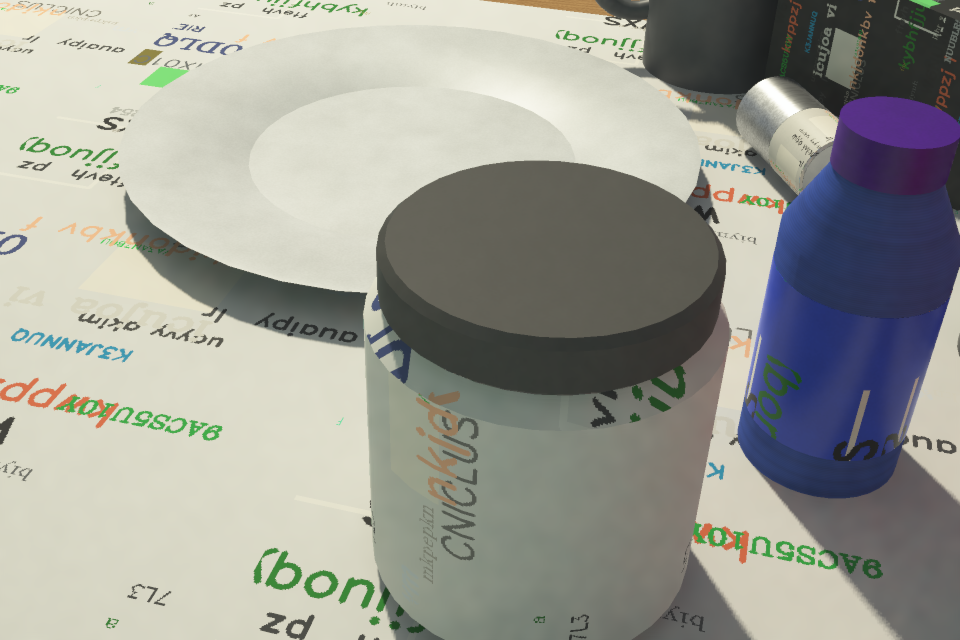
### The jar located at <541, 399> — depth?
about 24.1 cm

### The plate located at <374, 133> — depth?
about 51.6 cm

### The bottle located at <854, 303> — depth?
about 30.2 cm

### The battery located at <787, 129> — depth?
about 47.8 cm

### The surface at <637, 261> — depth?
about 25.6 cm

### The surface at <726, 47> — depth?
about 55.5 cm

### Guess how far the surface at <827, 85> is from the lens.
about 52.2 cm

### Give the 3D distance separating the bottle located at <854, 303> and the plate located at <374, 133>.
about 27.0 cm

